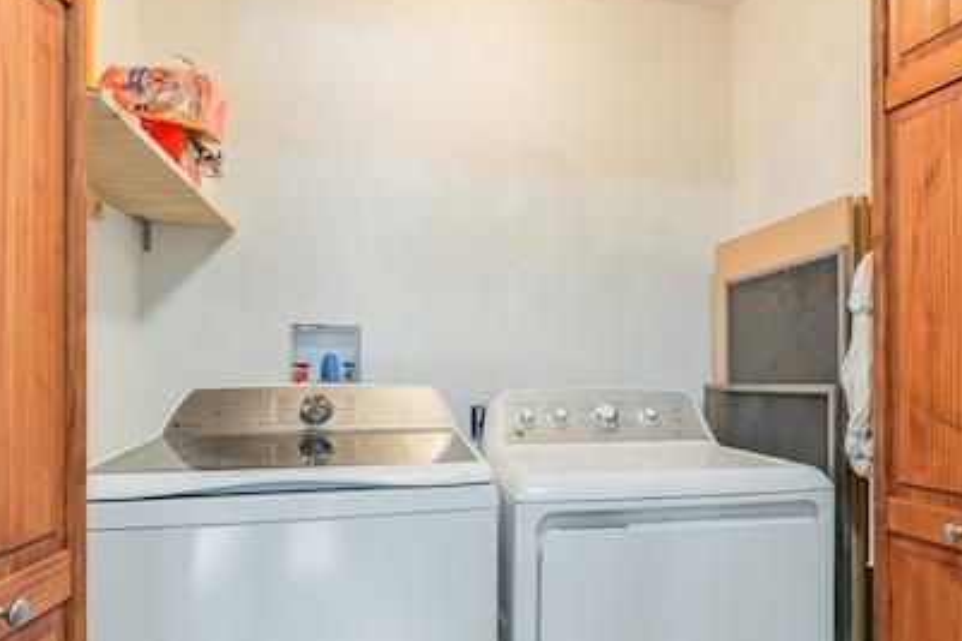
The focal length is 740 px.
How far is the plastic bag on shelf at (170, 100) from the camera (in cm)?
158.8
